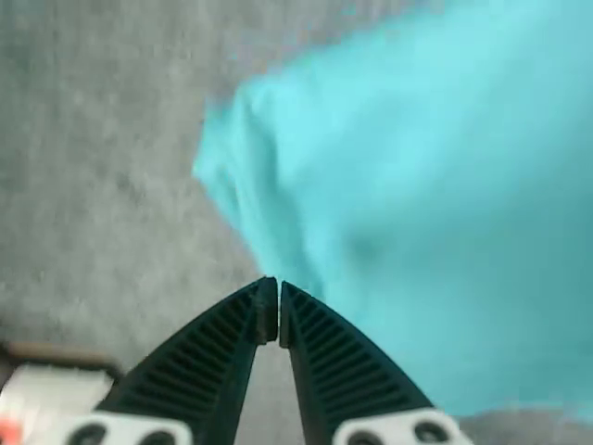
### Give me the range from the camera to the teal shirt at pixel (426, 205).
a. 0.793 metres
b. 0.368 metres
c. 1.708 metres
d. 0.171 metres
d

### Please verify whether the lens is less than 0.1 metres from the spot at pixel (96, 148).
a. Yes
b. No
b

